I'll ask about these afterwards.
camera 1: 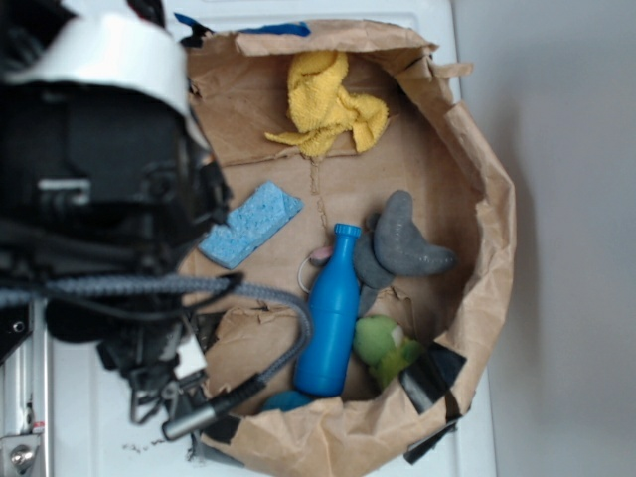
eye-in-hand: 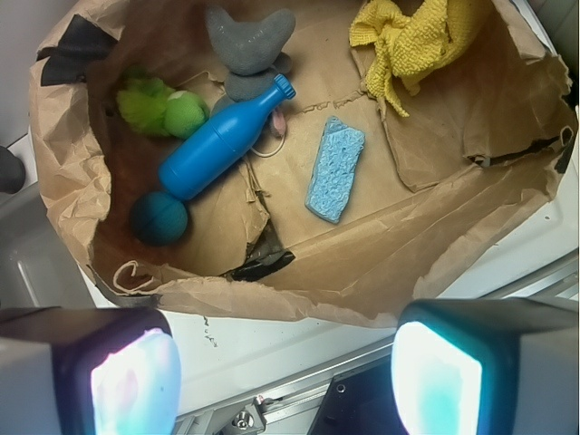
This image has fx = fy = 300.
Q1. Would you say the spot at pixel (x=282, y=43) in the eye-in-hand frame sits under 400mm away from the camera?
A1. yep

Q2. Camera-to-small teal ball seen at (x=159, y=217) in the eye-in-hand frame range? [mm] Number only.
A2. 207

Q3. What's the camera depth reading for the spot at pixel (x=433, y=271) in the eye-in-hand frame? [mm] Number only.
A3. 106

